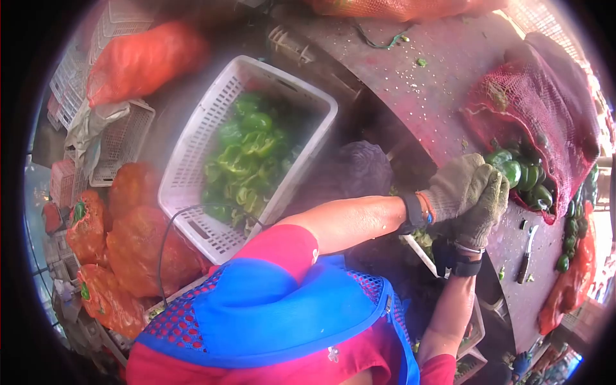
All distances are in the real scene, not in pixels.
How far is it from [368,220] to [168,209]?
558 millimetres

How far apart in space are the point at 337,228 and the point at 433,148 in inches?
9.97

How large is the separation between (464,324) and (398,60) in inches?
20.50

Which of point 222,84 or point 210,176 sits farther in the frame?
point 210,176

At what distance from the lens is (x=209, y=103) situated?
0.430 m

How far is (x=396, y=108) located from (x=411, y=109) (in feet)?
0.097

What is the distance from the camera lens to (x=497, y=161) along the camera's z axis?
266 mm

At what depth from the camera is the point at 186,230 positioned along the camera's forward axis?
44.6cm

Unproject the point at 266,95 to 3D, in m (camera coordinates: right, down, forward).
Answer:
(-0.194, -0.346, 0.572)

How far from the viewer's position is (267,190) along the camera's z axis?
57.1 cm

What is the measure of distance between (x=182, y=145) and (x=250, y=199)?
274mm

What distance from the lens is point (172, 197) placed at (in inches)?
18.80

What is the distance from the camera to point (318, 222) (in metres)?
0.235

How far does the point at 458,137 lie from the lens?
322 millimetres

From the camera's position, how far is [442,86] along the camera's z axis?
12.50 inches

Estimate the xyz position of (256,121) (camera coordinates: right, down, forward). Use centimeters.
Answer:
(-19.2, -21.6, 49.6)

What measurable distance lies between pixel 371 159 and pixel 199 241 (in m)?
0.482

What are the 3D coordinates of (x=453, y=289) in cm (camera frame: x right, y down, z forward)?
(21.0, 14.9, 24.8)

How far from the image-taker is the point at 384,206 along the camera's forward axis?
0.250 metres
